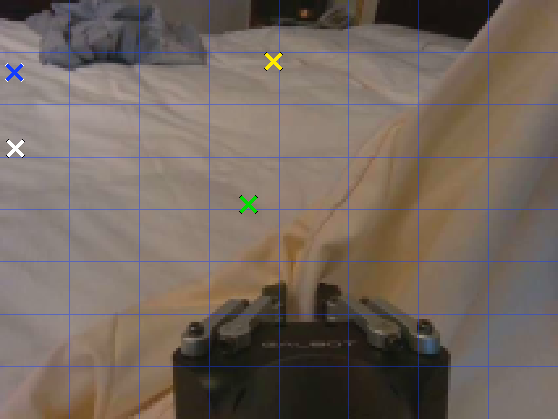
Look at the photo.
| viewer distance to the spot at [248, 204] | 15.9 inches |
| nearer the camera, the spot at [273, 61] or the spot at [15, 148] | the spot at [15, 148] |
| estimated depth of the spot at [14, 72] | 27.5 inches |
